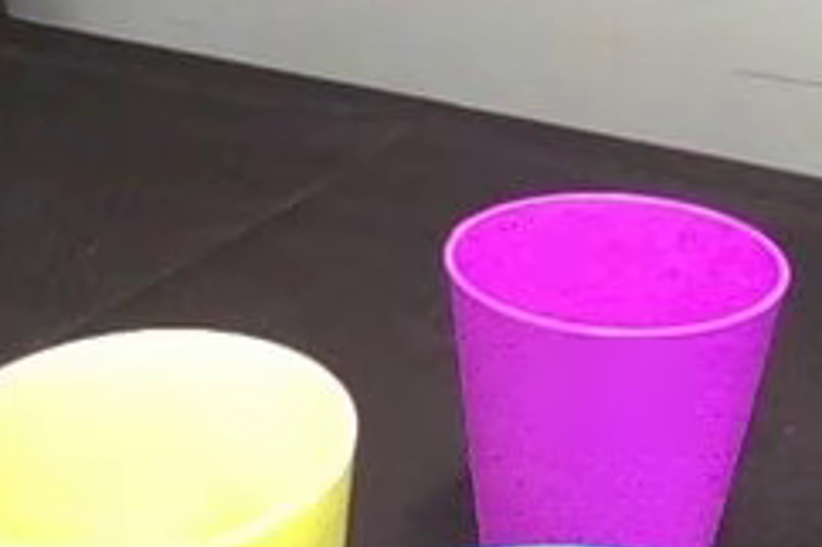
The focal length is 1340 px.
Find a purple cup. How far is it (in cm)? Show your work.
Position in the image: (633, 436)
Opposite edges: (460, 361), (758, 387)
Size in the image = sqrt((758 - 460)^2 + (387 - 361)^2) = 299 px
Actual size: about 5.3 cm
Distance from the camera = focal length * actual size / size in the image = 1340 * 5.3 / 299 = 23.8 cm
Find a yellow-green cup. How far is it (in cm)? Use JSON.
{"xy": [134, 494], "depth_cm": 22.3}
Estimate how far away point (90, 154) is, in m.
0.524
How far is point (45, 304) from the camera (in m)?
0.413
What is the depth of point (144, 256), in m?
0.444
